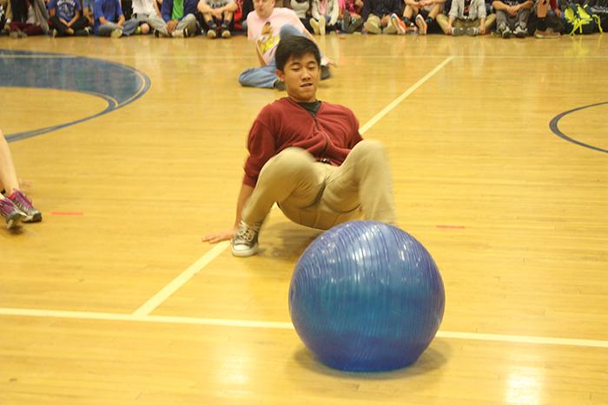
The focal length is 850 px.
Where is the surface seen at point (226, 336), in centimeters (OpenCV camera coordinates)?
(-30, 52, 327)

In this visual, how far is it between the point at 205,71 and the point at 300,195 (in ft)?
22.5

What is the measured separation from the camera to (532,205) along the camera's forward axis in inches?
189

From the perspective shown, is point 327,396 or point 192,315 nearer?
point 327,396

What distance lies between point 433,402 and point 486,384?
224 mm

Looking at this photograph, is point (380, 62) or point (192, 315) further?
point (380, 62)

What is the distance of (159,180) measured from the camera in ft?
18.3

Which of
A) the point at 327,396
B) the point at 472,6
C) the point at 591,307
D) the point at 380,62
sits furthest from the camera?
the point at 472,6

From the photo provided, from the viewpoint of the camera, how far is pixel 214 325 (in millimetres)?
3379

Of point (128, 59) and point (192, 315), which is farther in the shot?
point (128, 59)

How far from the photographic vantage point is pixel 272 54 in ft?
29.5

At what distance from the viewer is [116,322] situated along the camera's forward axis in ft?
11.3

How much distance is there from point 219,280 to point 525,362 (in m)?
1.47

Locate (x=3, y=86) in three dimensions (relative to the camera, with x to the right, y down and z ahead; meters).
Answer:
(-3.48, -1.35, 9.85)

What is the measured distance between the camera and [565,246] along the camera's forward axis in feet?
13.6

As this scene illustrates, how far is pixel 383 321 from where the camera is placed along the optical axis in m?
2.78

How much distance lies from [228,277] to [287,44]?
45.3 inches

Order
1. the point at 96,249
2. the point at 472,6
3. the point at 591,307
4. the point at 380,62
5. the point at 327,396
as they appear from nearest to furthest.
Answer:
the point at 327,396 → the point at 591,307 → the point at 96,249 → the point at 380,62 → the point at 472,6

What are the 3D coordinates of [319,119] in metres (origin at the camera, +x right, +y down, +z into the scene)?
(0.08, -0.41, 4.20)

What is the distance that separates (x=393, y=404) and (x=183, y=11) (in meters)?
13.7

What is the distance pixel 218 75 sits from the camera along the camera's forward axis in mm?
10188

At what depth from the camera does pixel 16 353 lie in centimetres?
319

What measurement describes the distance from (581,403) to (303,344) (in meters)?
1.00
